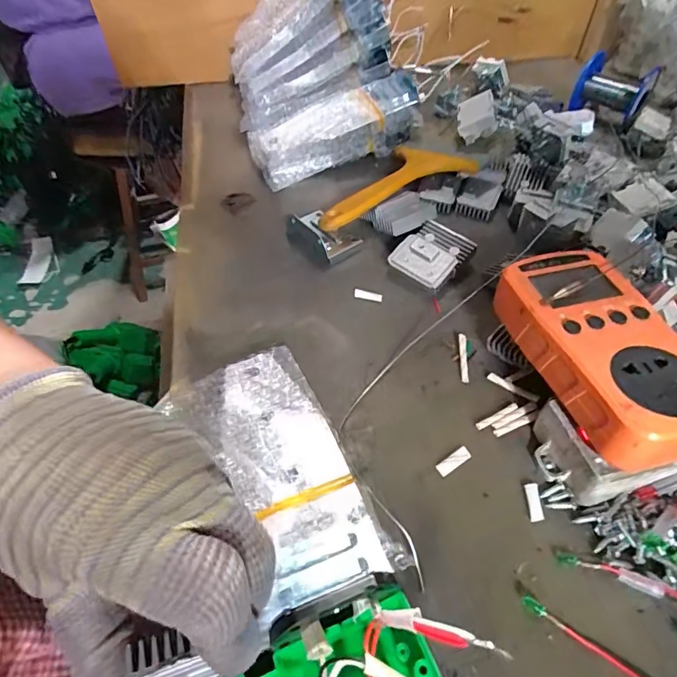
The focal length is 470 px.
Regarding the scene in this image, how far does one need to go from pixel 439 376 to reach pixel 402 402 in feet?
0.105

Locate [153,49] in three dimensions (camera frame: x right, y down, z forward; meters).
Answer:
(-0.238, -0.372, 0.603)

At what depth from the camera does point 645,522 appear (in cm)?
24.2

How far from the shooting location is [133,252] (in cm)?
155.5

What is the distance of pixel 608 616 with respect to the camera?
0.219 m

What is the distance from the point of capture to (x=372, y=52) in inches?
19.11

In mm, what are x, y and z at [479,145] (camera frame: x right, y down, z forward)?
(125, -172, 417)

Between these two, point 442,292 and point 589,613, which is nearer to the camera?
point 589,613

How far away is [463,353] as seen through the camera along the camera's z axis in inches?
12.43

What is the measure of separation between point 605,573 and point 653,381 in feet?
0.317

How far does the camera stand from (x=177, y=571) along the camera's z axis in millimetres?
131

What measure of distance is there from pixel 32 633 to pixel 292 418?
0.142m

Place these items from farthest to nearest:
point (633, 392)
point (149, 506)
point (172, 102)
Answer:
point (172, 102) > point (633, 392) > point (149, 506)

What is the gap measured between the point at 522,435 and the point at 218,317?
220 millimetres

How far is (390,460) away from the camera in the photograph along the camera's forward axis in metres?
0.270

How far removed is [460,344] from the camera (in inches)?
12.58

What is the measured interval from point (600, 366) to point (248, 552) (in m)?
0.185

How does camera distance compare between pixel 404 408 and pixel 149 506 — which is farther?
pixel 404 408

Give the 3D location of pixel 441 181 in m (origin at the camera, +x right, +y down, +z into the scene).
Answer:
(0.095, -0.145, 0.433)

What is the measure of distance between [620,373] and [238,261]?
28.5 centimetres

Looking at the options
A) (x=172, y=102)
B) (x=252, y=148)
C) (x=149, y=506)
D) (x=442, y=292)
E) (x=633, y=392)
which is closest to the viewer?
(x=149, y=506)

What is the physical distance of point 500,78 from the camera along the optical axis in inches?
21.85

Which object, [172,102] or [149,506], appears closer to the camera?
[149,506]
